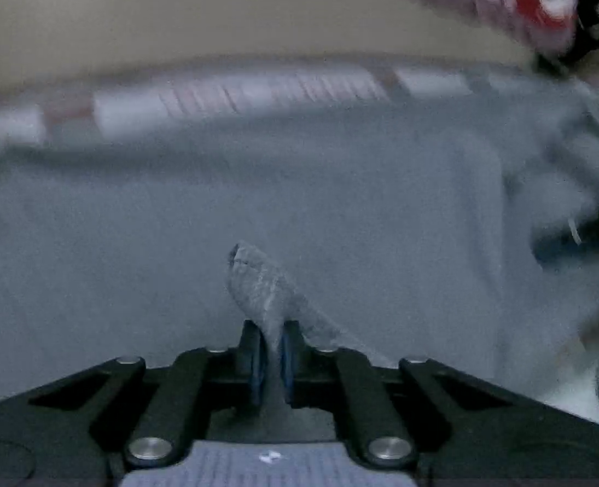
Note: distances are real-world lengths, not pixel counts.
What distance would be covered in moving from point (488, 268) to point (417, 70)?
410mm

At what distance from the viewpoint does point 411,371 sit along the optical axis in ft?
0.30

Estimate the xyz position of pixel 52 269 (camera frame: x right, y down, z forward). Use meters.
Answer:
(-0.185, 0.020, 0.271)

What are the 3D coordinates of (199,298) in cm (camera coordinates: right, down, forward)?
(-6.8, 3.7, 27.3)

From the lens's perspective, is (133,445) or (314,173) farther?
(314,173)

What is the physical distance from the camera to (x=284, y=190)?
0.36 meters

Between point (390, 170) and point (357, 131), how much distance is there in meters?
0.07

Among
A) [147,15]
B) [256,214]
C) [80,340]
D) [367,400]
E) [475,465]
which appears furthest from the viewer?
[147,15]

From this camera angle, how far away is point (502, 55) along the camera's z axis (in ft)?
2.11

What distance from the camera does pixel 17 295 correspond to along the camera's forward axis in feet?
0.82

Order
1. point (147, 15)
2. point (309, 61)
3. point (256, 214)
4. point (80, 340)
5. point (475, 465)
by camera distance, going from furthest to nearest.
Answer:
point (309, 61), point (147, 15), point (256, 214), point (80, 340), point (475, 465)

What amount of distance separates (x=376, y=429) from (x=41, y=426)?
6.1cm

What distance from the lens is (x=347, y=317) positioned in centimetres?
27.7

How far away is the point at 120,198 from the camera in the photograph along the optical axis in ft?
1.09

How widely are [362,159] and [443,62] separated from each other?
35.0cm

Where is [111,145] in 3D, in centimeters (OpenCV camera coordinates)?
(-19.1, -10.1, 38.2)

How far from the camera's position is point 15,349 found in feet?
0.73

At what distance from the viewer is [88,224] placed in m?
0.31

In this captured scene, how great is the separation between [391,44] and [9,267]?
0.56 metres

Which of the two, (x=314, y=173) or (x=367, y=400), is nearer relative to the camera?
(x=367, y=400)

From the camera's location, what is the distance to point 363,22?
0.51 m

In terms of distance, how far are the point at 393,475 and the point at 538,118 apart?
682 mm

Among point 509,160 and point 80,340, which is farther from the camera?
point 509,160
